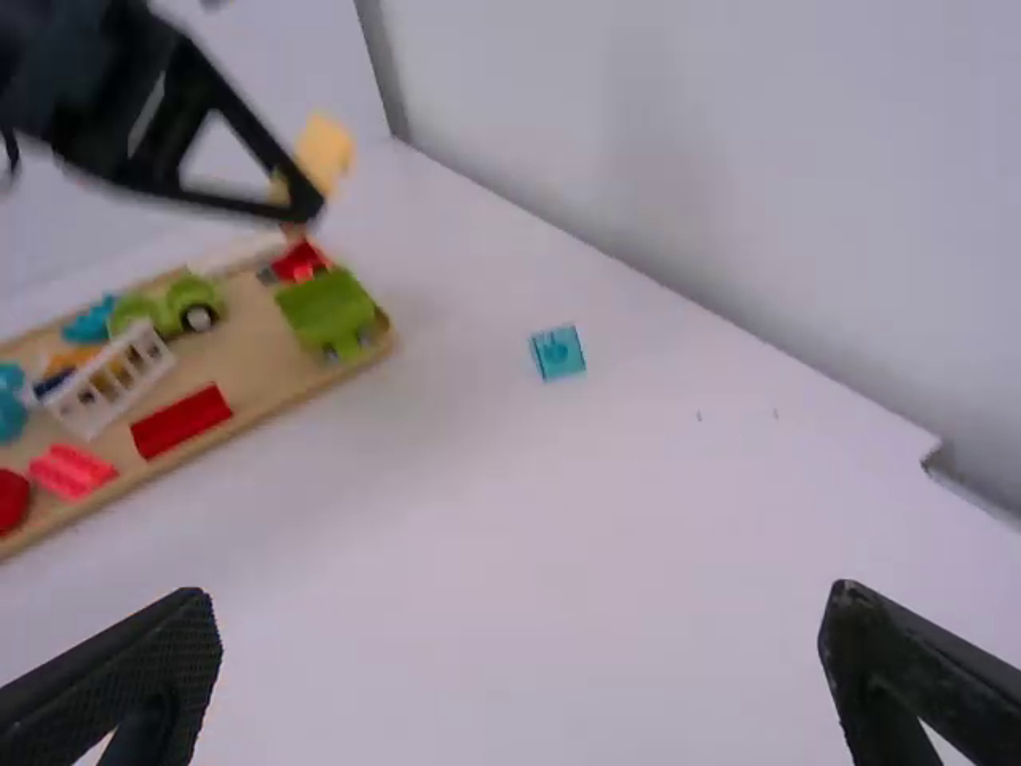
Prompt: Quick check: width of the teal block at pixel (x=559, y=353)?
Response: 3.5 cm

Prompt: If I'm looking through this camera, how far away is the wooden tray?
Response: 50.2 cm

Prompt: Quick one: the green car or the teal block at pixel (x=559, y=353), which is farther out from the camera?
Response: The green car

